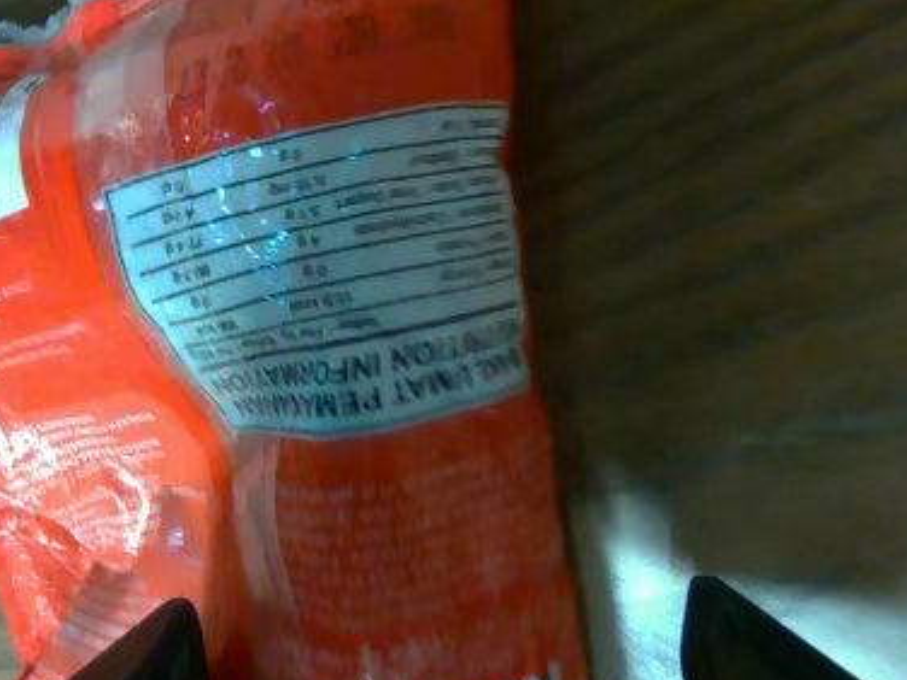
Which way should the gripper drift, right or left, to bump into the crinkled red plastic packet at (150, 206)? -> left
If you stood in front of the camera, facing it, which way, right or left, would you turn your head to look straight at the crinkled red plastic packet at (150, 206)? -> right
